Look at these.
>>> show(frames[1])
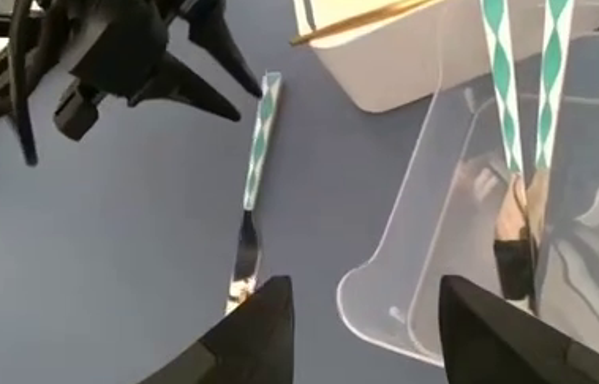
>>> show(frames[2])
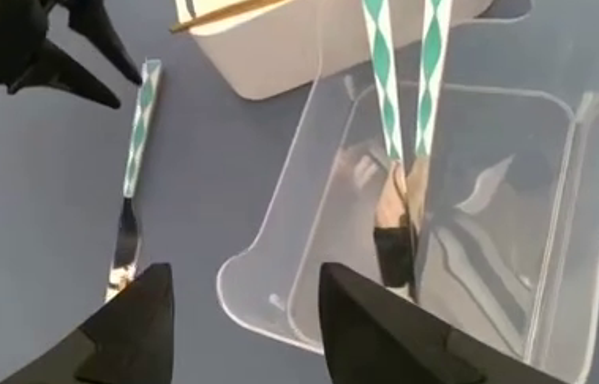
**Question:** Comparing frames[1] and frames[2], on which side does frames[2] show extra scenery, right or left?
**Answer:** right

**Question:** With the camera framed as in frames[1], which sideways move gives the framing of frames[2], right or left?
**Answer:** right

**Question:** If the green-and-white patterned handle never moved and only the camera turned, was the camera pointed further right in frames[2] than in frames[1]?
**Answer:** yes

